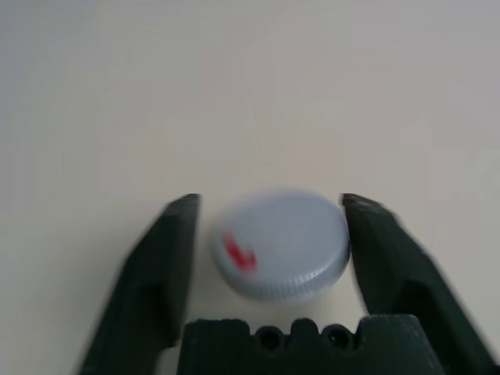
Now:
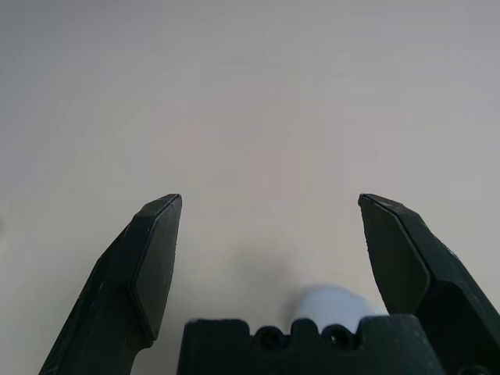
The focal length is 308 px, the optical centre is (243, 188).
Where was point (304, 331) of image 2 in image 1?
on the gripper
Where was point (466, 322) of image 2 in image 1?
on the gripper
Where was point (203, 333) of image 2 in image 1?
on the gripper
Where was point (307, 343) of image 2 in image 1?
on the gripper
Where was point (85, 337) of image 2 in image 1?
on the gripper
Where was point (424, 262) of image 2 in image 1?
on the gripper
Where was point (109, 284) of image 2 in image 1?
on the gripper
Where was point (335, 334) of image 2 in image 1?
on the gripper
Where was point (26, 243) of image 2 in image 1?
out of view
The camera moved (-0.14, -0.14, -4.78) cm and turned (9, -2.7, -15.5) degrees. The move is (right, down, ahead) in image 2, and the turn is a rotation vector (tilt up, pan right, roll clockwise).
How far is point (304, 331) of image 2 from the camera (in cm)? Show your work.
Same point in image 1: it moves with the camera, so can't triangulate
Depth ~ 6.2 cm
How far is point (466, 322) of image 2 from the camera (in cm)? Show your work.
Same point in image 1: it moves with the camera, so can't triangulate
Depth ~ 7.0 cm
